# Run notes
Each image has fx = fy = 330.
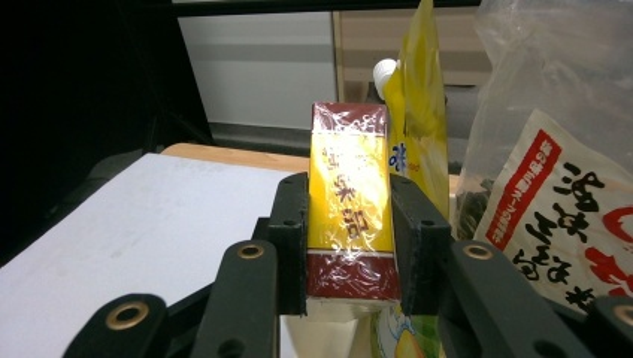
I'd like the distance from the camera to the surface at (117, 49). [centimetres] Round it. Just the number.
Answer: 123
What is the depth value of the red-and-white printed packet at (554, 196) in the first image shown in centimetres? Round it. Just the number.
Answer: 14
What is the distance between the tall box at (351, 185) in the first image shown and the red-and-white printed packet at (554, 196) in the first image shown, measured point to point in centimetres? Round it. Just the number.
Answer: 10
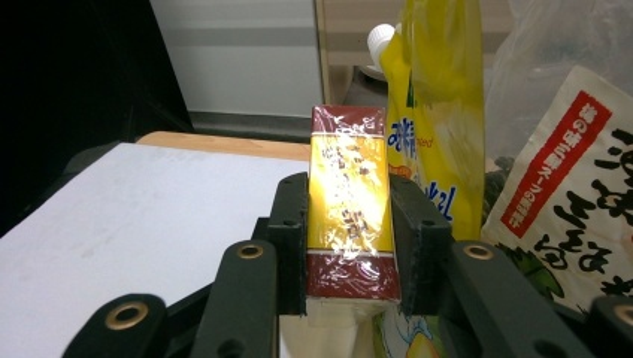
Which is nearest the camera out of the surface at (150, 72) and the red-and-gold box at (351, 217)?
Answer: red-and-gold box at (351, 217)
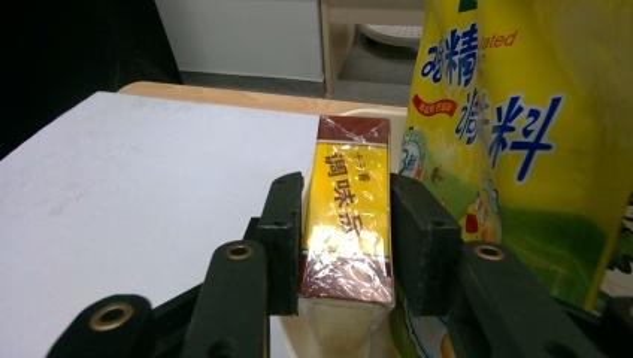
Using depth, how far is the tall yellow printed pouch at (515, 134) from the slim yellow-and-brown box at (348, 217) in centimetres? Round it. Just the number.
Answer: 5
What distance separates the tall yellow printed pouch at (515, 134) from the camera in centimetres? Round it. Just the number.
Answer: 8
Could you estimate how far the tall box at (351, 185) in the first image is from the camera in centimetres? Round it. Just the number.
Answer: 10
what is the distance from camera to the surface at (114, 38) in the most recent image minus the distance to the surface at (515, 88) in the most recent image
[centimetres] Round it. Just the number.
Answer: 107
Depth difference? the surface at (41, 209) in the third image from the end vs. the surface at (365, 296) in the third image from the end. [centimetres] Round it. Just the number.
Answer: 117
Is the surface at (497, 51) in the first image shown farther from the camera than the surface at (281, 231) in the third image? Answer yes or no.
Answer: yes
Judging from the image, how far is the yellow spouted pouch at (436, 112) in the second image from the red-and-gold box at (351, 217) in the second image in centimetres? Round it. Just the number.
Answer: 5
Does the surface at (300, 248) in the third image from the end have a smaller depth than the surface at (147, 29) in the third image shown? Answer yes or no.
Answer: yes
